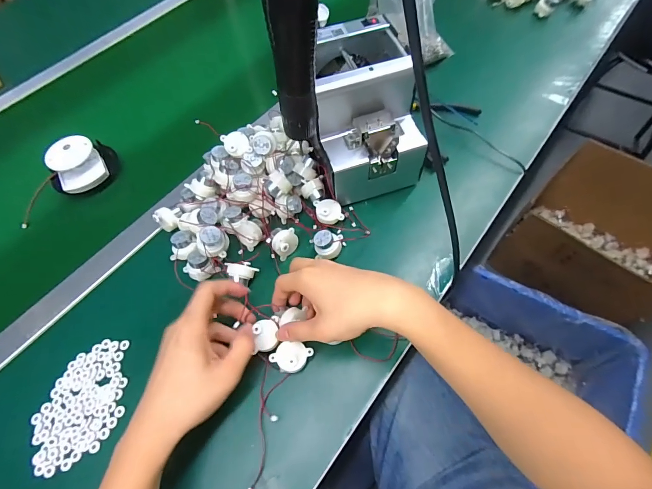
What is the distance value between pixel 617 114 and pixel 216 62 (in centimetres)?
155.6

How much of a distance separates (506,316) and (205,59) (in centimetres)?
101.2

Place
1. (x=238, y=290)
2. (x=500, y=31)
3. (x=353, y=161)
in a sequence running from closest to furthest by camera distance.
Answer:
(x=238, y=290), (x=353, y=161), (x=500, y=31)

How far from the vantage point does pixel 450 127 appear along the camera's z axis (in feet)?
1.750

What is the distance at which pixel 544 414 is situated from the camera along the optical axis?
0.256 metres

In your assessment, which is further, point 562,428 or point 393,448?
point 393,448

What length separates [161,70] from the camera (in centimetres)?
73.4

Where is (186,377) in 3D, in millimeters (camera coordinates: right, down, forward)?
(-119, 114, 291)

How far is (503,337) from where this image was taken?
100.0 cm

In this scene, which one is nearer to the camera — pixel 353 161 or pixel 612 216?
pixel 353 161

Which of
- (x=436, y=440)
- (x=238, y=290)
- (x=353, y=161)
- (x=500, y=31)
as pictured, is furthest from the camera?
(x=500, y=31)

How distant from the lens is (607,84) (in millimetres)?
1354

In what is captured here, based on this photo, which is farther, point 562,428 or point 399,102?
point 399,102

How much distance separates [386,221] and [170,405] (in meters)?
0.320

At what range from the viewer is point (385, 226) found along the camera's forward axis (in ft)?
1.503

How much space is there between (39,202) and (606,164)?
141.1 centimetres

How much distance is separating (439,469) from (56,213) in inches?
26.10

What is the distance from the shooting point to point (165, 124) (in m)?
0.749

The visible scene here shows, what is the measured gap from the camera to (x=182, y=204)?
458mm

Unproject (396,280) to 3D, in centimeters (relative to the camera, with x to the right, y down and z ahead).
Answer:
(6.4, 3.3, 31.1)

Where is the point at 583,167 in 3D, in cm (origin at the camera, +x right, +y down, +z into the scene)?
(84.5, -25.2, 112.1)

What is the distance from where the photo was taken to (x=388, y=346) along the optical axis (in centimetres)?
37.9

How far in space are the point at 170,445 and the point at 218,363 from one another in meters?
0.069
